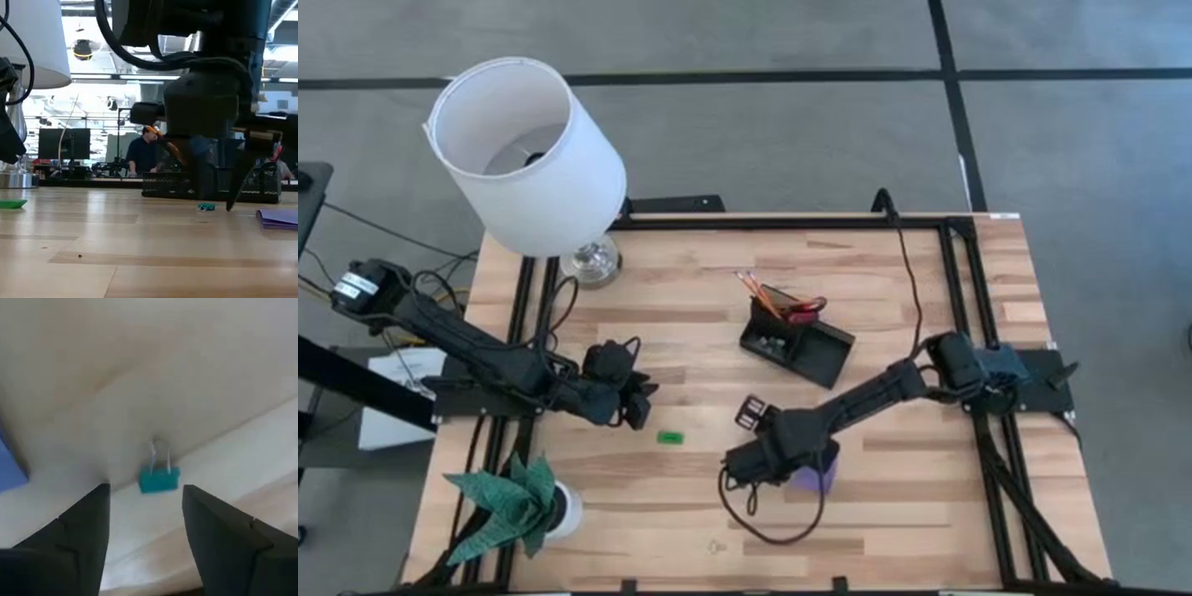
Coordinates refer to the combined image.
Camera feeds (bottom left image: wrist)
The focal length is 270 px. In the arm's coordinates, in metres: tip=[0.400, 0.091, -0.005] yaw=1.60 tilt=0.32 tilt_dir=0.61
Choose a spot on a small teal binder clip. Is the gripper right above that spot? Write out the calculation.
Small teal binder clip: at (158, 479)
Where the gripper would land: (147, 491)
Error right in the image: about 0.004 m
Error up in the image: about 0.005 m
Image right, in the arm's axes = (cos(yaw), sin(yaw)) = (cos(1.60), sin(1.60)) = (-0.029, 1.000)
Image up, in the arm's axes = (-sin(yaw), cos(yaw)) = (-1.000, -0.029)
Move = error right * image right + error up * image up = 0.004 * (-0.029, 1.000) + 0.005 * (-1.000, -0.029) = (-0.005, 0.004) m
Goal = tip + move = (0.400, 0.091) + (-0.005, 0.004) = (0.395, 0.095) m
Distance to move = sqrt((-0.005)^2 + 0.004^2) = 0.006 m
Lined up (within 0.02 m)? 0.006 < 0.02, so yes
